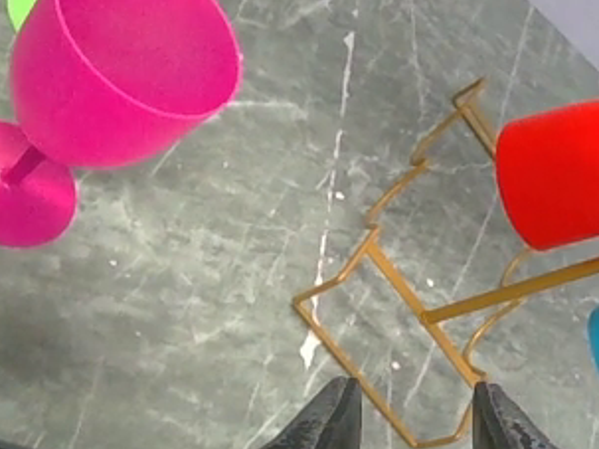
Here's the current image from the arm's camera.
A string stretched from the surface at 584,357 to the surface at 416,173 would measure 306 millimeters.
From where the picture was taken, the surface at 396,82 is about 736 millimeters away.
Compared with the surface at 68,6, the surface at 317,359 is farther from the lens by 189 millimeters.
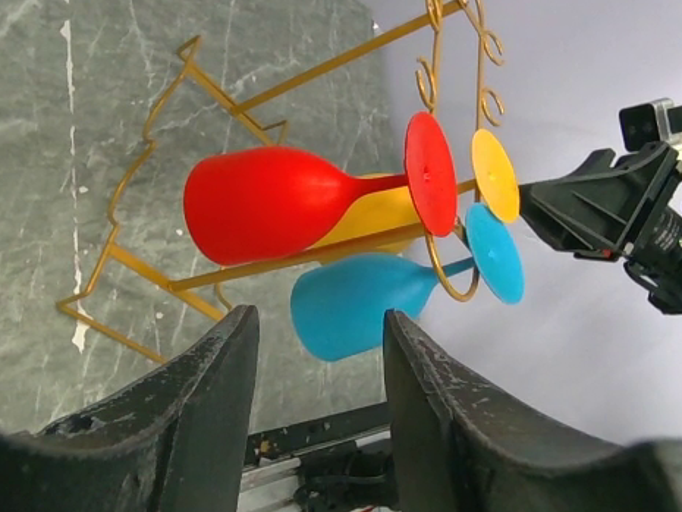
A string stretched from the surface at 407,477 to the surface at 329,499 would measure 637 millimeters.
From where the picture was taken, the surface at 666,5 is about 821 millimeters away.
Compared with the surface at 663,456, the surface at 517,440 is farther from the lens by 36 millimeters.
